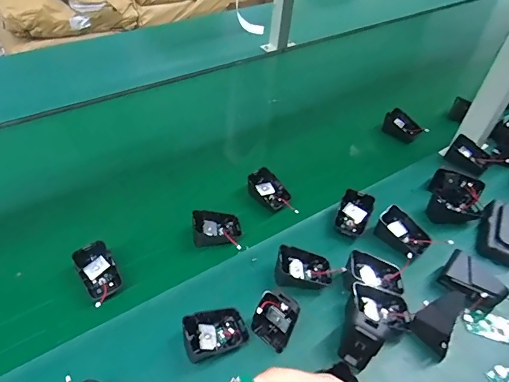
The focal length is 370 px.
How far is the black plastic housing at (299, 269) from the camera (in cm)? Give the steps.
Edges: (275, 267), (330, 267)
Real size ≈ 7.1 cm
Size in pixels = 330 - 275 = 55 px
Distance from the camera = focal length · real size / size in pixels = 370 · 7.1 / 55 = 47.8 cm
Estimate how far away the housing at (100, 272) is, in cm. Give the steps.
Edges: (85, 246), (110, 296)
Real size ≈ 7.1 cm
Size in pixels = √((110 - 85)² + (296 - 246)²) = 56 px
Distance from the camera = focal length · real size / size in pixels = 370 · 7.1 / 56 = 46.9 cm
